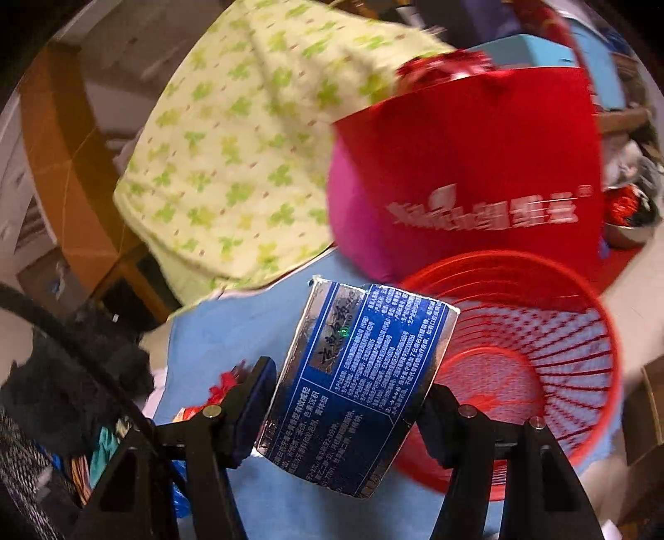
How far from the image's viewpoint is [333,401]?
8.6 cm

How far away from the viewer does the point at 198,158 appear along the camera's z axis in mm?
861

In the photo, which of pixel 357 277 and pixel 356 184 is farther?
pixel 357 277

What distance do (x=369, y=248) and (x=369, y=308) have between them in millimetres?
422

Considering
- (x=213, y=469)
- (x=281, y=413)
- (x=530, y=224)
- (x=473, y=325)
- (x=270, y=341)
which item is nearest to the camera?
(x=213, y=469)

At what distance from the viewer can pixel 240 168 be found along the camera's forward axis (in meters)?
0.908

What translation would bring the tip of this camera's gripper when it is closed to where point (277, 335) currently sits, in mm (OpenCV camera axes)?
(-136, 59, 437)

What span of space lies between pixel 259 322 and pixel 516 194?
2.074 feet

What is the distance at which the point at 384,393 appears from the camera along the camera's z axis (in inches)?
3.28

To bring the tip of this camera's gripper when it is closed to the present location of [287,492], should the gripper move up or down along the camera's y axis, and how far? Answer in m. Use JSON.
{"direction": "down", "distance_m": 0.222}

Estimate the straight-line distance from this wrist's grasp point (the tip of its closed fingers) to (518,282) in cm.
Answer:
22.1

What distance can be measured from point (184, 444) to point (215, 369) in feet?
1.955

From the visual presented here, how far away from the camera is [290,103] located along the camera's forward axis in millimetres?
647

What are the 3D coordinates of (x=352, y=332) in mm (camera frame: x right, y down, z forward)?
(6, 13, 87)

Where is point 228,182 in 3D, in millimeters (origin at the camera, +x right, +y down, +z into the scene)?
(-449, -462, 924)

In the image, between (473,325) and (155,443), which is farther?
(473,325)

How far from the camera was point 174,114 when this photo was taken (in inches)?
29.75

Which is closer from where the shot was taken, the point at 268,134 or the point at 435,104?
the point at 435,104

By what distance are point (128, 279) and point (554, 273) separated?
4.365 ft

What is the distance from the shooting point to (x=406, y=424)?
0.268 feet

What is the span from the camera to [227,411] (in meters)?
0.072

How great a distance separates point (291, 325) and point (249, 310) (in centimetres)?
23.8

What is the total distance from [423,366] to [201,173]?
1.143 metres

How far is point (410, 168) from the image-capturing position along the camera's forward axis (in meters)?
0.251

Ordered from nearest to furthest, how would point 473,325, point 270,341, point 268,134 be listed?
point 473,325
point 270,341
point 268,134

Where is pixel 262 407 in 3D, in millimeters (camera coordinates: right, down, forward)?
(-28, 43, 86)

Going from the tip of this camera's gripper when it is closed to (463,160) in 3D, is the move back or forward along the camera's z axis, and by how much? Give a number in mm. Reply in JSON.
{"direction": "forward", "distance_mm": 72}
